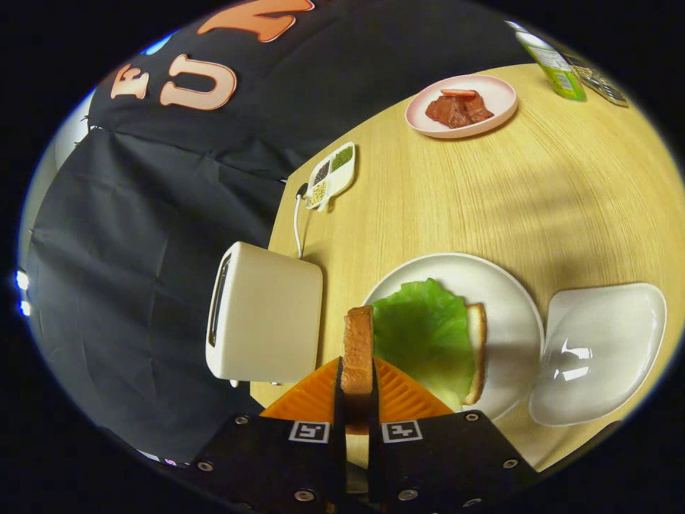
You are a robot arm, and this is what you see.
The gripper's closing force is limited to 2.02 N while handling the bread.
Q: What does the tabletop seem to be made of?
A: It seems to be made of light-coloured wood or a wood-look material.
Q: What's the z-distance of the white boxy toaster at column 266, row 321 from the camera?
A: 288 millimetres.
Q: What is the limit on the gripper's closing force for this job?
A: The closing force is limited to 2.02 N.
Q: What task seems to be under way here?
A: Making a sandwich.
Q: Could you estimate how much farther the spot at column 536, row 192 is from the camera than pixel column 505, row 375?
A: 32 millimetres.
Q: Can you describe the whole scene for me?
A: A gripper with orange fingers holds a slice of bread above a light wooden table, next to a plate with green lettuce on bread. A white toaster, a pink dish of reddish food, a small divided tray, an empty white dish and a green and white container are also around the table. Black cloth hangs behind, with large orange letters on it.
